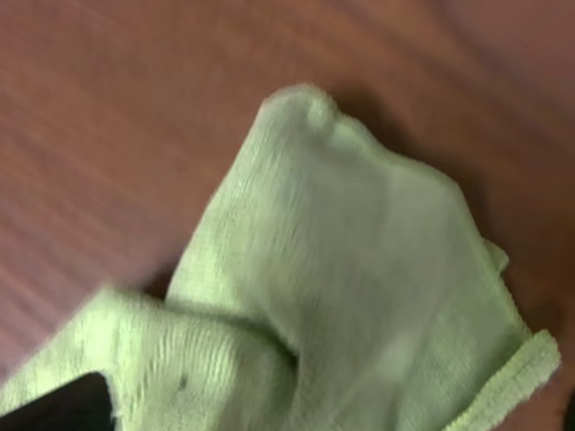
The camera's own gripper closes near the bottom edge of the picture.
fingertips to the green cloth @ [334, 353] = 89mm.
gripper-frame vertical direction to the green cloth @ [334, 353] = Down.
